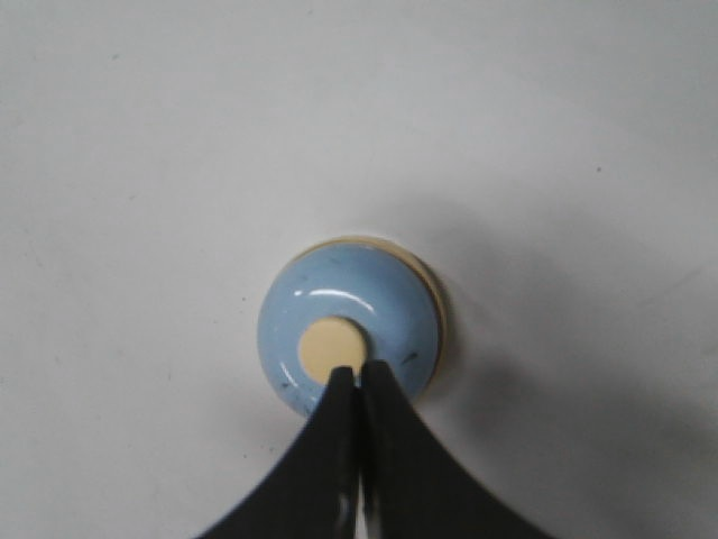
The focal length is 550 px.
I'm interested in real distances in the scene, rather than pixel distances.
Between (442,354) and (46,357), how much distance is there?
6.04 inches

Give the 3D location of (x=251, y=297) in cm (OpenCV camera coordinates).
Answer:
(-3.9, 1.5, 20.5)

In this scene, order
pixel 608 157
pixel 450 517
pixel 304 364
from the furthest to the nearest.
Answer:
pixel 608 157 > pixel 304 364 > pixel 450 517

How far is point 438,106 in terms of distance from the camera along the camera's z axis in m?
0.193

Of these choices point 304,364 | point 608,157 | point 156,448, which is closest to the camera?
point 304,364

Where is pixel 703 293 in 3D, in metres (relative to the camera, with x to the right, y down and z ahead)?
(0.114, 0.012, 0.183)

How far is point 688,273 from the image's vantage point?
7.21 inches

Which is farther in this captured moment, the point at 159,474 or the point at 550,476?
the point at 159,474

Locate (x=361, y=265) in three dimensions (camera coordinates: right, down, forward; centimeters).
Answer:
(0.2, 0.3, 16.9)

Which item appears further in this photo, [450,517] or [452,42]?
[452,42]

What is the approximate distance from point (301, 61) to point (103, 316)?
4.81 inches

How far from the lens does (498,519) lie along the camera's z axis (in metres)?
0.063

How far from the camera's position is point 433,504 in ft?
0.219

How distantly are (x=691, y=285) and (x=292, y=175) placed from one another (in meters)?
0.140

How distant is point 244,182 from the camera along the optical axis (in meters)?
0.205

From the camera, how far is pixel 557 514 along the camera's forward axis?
7.57 inches

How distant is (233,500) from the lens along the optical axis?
20.9 cm

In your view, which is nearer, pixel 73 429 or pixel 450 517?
pixel 450 517

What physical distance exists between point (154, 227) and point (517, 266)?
13.5 cm

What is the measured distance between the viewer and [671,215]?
0.183 metres

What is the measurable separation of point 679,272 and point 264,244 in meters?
0.142

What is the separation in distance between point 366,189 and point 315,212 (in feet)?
0.067

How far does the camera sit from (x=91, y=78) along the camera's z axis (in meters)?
0.215
